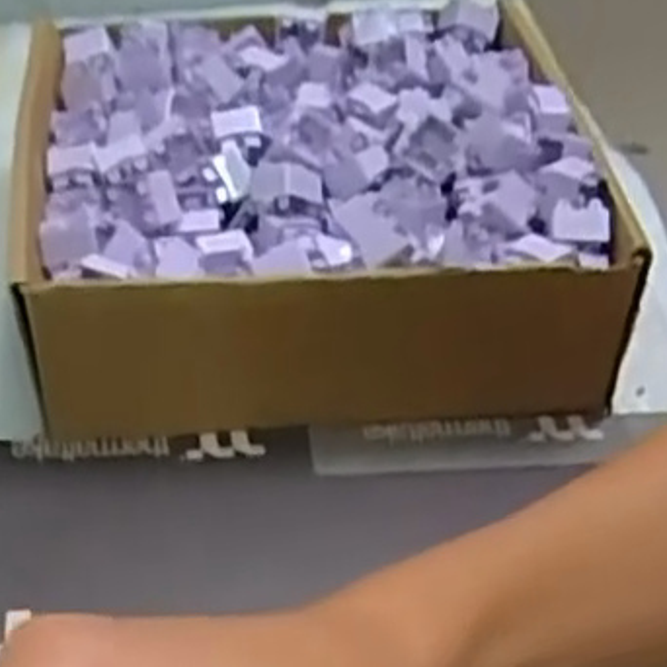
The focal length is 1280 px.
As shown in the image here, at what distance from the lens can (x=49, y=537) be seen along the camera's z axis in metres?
0.40

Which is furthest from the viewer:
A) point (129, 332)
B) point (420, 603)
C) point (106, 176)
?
point (106, 176)

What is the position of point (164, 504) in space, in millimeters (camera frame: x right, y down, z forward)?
(-55, 56, 416)

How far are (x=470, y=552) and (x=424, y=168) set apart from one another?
207 mm

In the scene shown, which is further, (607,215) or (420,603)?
(607,215)

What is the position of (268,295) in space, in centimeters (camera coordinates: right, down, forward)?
(-2.1, -1.2, 40.2)

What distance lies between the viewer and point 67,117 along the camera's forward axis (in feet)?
1.67

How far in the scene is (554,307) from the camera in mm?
420

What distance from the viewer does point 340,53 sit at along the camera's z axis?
0.54 meters

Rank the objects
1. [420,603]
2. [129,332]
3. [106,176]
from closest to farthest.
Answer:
[420,603] → [129,332] → [106,176]

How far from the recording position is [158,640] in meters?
0.23

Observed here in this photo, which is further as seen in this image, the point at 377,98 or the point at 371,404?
the point at 377,98

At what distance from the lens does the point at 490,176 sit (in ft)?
1.51

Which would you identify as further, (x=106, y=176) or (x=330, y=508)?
(x=106, y=176)

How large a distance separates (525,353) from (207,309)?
111mm

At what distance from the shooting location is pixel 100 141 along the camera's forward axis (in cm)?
50.0

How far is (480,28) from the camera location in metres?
0.56

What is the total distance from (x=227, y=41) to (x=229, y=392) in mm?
191

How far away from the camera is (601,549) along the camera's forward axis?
30.5cm

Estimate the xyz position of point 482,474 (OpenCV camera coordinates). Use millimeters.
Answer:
(51, 48, 432)

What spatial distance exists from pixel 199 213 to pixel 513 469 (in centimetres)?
15.0

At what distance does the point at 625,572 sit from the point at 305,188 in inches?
8.65

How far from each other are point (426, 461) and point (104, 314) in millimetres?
120
